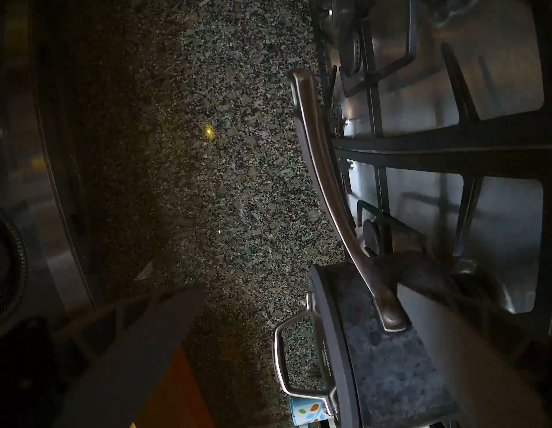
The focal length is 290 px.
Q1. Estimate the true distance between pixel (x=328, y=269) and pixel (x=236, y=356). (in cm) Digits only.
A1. 62.0

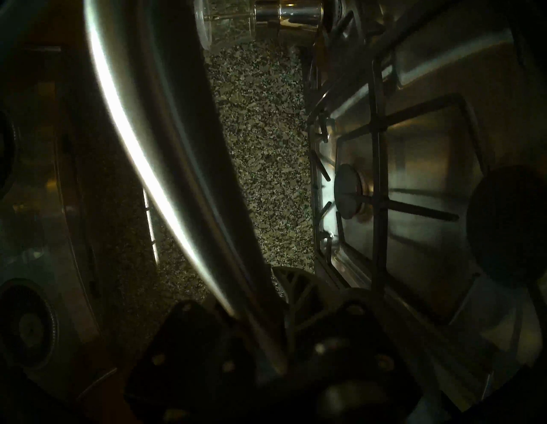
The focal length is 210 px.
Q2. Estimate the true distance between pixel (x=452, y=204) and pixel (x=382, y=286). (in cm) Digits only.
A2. 11.9

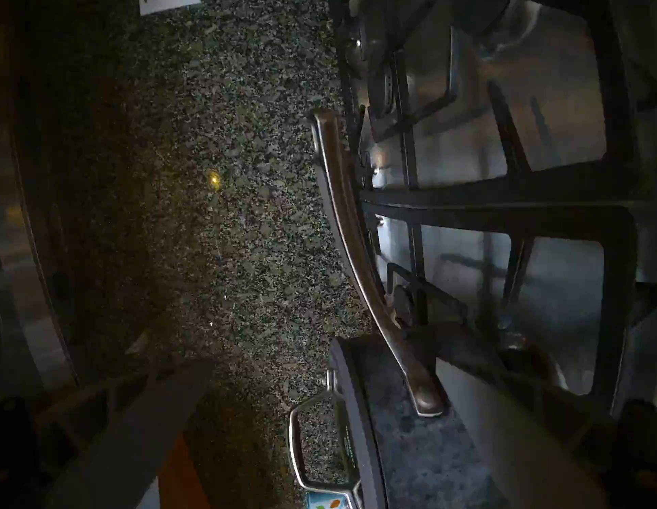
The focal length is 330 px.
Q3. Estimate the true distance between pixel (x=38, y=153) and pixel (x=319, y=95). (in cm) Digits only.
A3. 52.8

